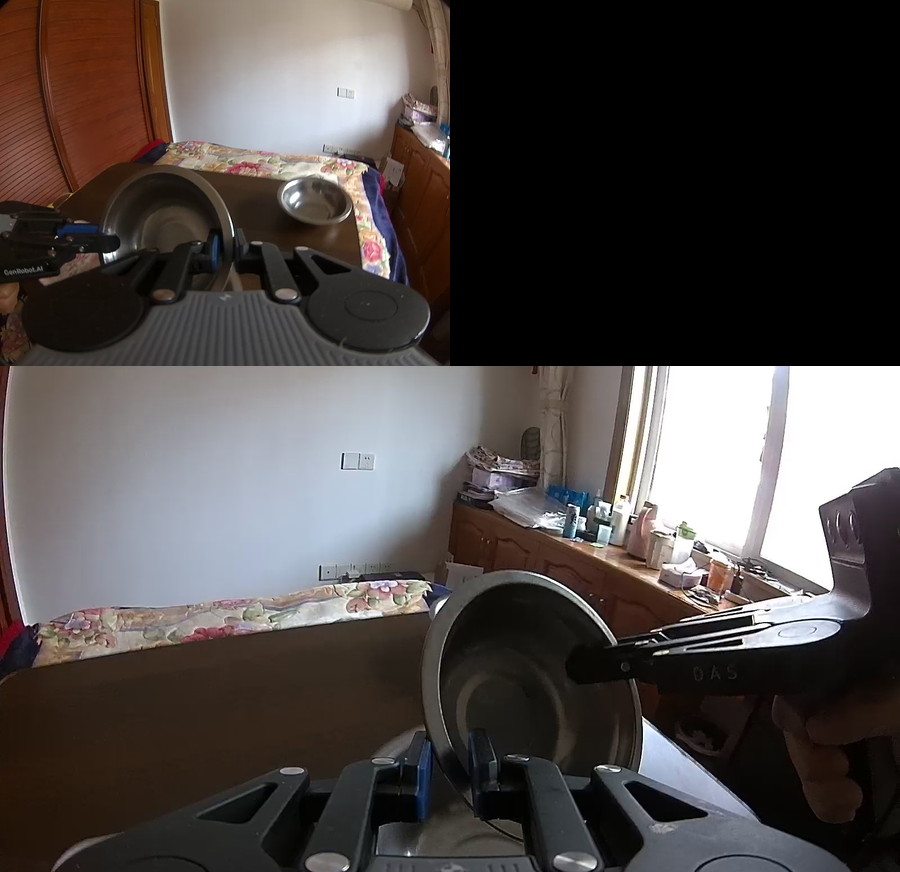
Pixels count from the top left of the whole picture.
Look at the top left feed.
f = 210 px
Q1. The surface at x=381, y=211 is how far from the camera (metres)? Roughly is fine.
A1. Close to 0.84 metres.

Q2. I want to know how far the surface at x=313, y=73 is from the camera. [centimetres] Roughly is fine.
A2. About 158 centimetres.

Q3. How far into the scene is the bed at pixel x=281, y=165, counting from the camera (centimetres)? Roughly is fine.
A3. Maybe 125 centimetres.

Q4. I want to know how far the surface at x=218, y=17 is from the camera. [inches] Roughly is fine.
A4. Approximately 61 inches.

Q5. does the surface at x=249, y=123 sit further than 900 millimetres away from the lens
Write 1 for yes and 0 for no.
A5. 1

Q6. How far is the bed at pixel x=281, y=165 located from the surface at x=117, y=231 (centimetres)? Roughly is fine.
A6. Estimated: 118 centimetres.

